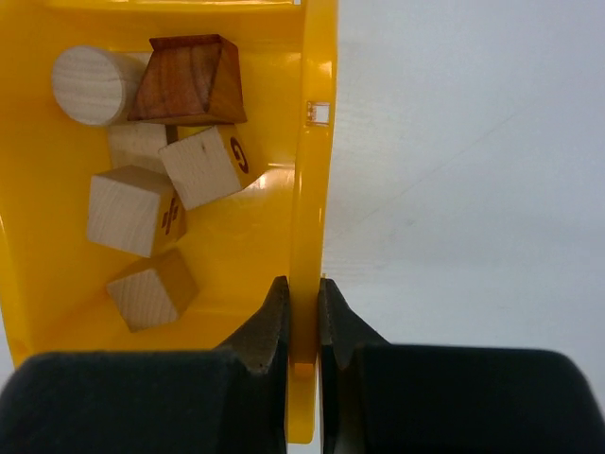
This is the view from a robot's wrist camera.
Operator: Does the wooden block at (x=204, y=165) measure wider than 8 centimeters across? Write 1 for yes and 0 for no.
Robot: 0
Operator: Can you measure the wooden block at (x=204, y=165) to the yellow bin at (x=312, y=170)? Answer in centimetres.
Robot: Approximately 7.3 centimeters
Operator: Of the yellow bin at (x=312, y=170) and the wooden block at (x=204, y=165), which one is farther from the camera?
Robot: The wooden block
